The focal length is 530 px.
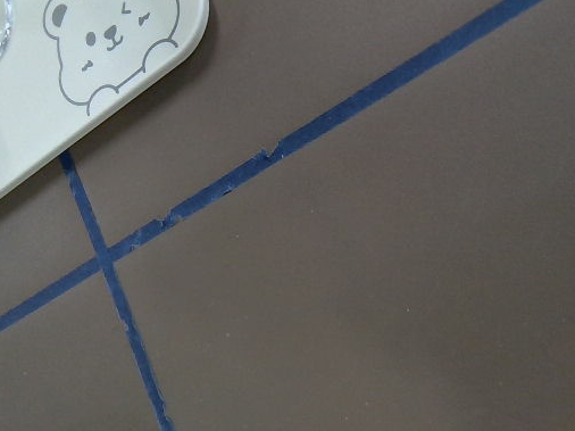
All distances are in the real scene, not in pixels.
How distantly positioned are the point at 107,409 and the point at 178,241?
0.393 ft

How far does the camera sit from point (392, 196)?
0.861 feet

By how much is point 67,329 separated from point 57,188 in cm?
9.4

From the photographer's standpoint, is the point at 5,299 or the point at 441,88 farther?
the point at 5,299

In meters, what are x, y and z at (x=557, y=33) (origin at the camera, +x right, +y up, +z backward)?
(0.120, 0.081, -0.235)

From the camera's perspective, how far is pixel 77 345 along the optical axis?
1.126 feet

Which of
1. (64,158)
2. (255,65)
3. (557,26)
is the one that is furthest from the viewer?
(64,158)

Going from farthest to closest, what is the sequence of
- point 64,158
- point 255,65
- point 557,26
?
point 64,158
point 255,65
point 557,26

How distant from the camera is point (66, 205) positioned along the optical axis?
0.35 metres

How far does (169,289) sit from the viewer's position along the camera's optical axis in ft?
1.03

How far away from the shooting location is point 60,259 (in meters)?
0.35

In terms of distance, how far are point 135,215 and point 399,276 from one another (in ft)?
0.55

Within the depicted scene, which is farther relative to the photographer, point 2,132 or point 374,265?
point 2,132

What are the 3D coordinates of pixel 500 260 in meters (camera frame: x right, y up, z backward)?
(0.098, -0.021, -0.241)

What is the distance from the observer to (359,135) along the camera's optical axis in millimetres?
271

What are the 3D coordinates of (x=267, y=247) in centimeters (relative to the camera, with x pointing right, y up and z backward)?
(-1.1, -1.8, -28.9)

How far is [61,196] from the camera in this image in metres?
0.35

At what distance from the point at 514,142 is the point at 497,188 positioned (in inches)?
0.86

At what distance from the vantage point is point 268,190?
0.29 m

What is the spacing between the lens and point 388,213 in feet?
0.86

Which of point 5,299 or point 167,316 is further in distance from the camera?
point 5,299

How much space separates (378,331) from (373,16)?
0.524 ft

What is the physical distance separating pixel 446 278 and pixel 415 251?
0.063 feet
